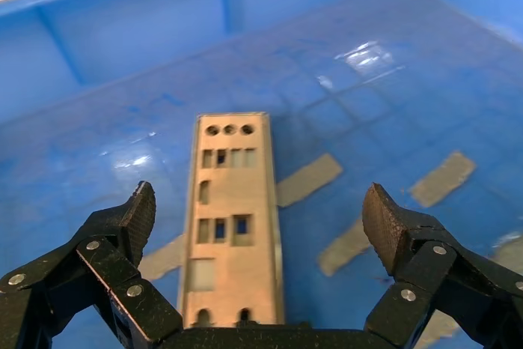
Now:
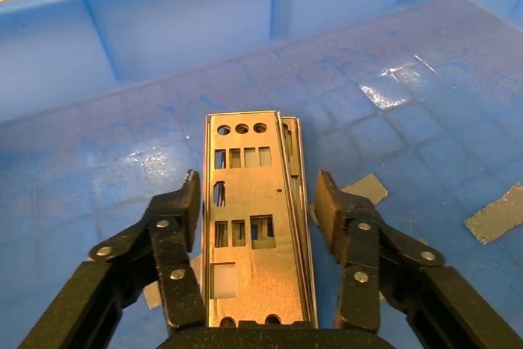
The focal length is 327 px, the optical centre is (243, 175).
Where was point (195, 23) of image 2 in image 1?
[150, 23]
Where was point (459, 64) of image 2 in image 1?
[403, 46]
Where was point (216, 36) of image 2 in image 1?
[172, 34]
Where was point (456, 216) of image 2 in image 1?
[404, 184]
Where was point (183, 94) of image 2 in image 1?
[145, 93]
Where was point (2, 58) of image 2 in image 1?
out of view
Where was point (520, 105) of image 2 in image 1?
[458, 79]
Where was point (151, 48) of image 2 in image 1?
[109, 50]
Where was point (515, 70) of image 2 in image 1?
[452, 48]
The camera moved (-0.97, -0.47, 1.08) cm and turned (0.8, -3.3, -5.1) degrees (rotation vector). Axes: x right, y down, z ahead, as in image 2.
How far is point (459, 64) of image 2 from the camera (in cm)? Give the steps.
Match in image 1: (403, 46)
Lens distortion: small
Corrected for the turn = (403, 46) rotated by (-0.8, 3.3, 5.1) degrees = (437, 63)
Disparity in x = 437 - 459 = -22 px
Pixels from centre = 437 - 243 = 194 px
Depth = (focal length * move right - pixels from centre * move ahead) / disparity = (327 * (-0.97) - 194 * 1.08) / (-22) = (-317.19 - 209.52) / (-22) = -526.71 / (-22) = 23.9 cm
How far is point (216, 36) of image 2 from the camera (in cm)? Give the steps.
Match in image 1: (172, 34)
Lens distortion: small
Corrected for the turn = (172, 34) rotated by (-0.8, 3.3, 5.1) degrees = (204, 36)
Disparity in x = 204 - 216 = -12 px
Pixels from centre = 204 - 243 = -39 px
Depth = (focal length * move right - pixels from centre * move ahead) / disparity = (327 * (-0.97) - (-39) * 1.08) / (-12) = (-317.19 - (-42.12)) / (-12) = -275.07 / (-12) = 22.9 cm
